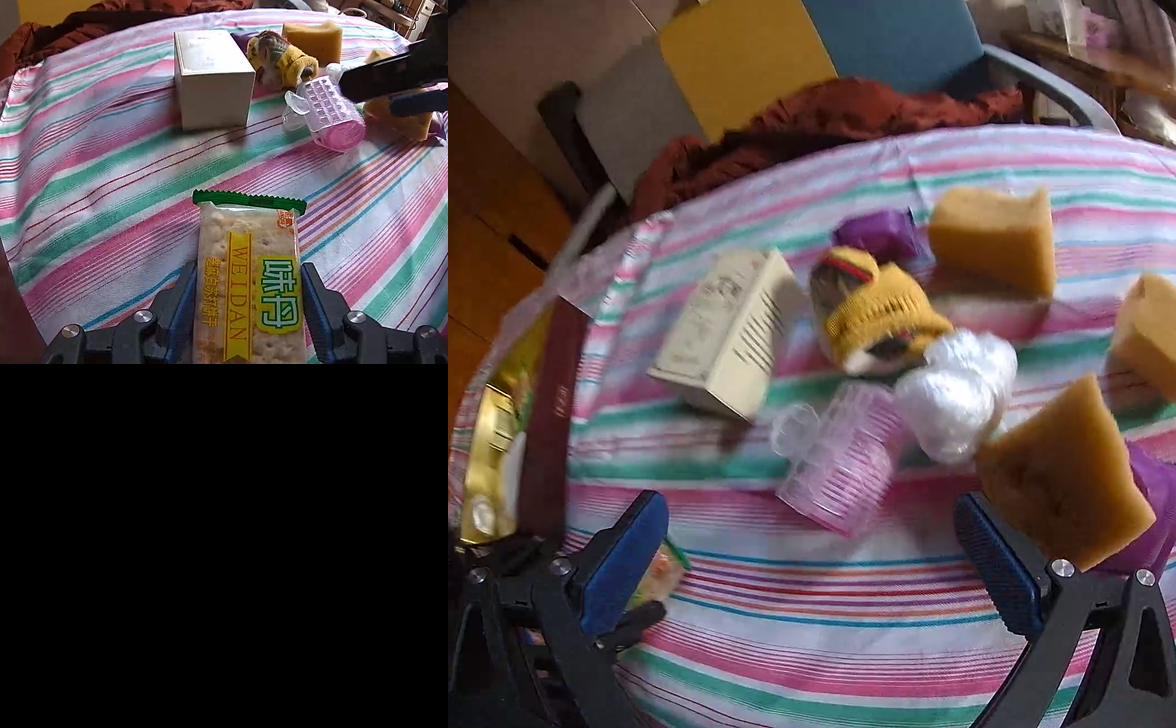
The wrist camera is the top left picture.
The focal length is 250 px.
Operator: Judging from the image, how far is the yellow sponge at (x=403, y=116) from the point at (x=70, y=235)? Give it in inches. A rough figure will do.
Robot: That's roughly 11in.
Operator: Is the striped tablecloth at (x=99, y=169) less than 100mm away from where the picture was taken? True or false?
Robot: false
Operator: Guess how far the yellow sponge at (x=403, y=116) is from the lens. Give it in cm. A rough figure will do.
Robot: Around 17cm.
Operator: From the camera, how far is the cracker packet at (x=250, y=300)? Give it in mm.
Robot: Approximately 97mm.
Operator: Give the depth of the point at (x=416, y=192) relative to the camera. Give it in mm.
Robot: The point at (x=416, y=192) sits about 168mm away.
